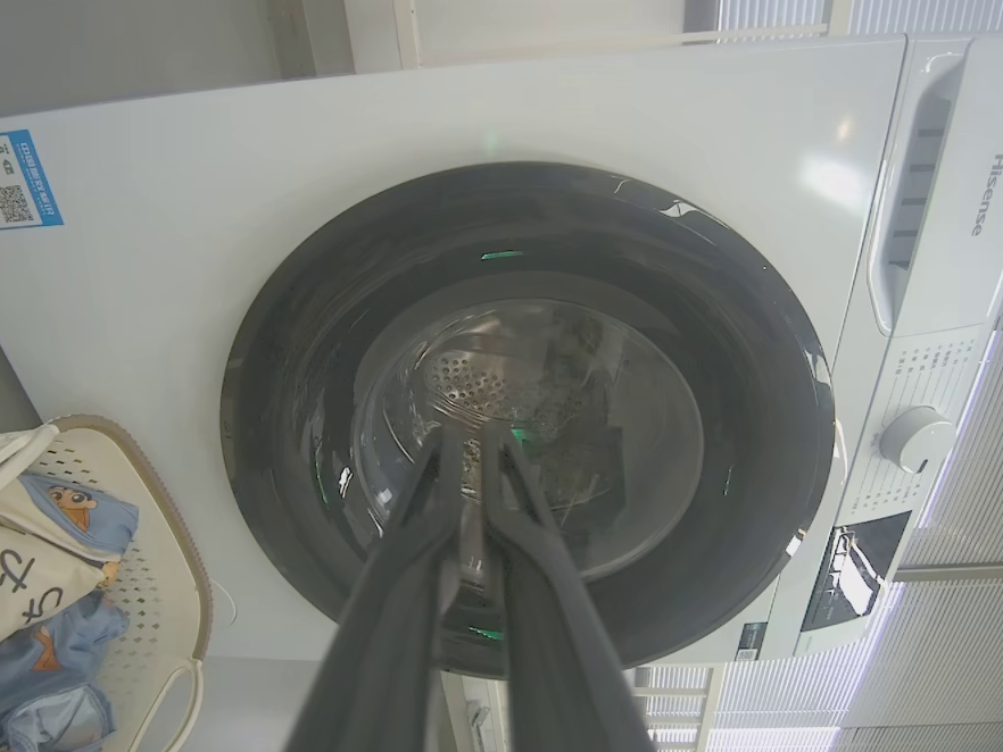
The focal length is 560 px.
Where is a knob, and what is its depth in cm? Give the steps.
Position in the image: (917, 437)
Edges: (899, 467), (936, 410)
Apparent size = sqrt((936 - 899)^2 + (467 - 410)^2) = 68 px
Physical size: about 5.6 cm
Distance from the camera = focal length * physical size / apparent size = 560 * 5.6 / 68 = 46.1 cm
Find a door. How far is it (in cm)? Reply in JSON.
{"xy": [724, 316], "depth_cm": 39.3}
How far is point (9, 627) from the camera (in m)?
0.397
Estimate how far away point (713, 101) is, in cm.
35.3
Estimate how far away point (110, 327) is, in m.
0.429
